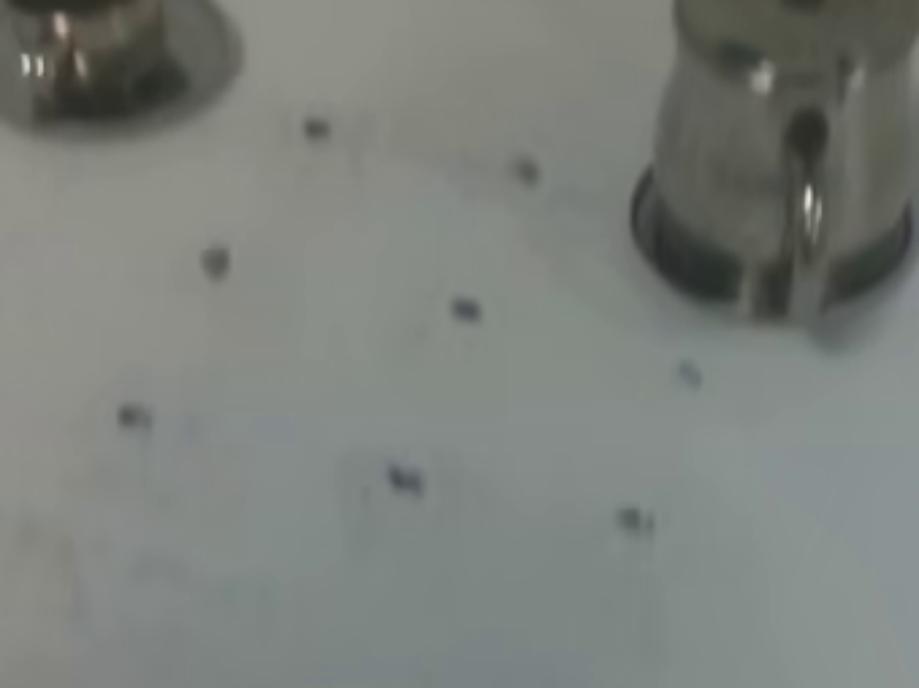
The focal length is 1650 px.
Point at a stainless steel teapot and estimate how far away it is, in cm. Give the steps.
Pixel: (771, 201)
Opposite edges: (669, 90), (906, 135)
Apparent size = sqrt((906 - 669)^2 + (135 - 90)^2) = 241 px
Real size ≈ 7.2 cm
Distance from the camera = focal length * real size / apparent size = 1650 * 7.2 / 241 = 49.3 cm
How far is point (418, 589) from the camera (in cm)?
46.9
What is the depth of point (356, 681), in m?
0.450
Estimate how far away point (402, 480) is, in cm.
49.3
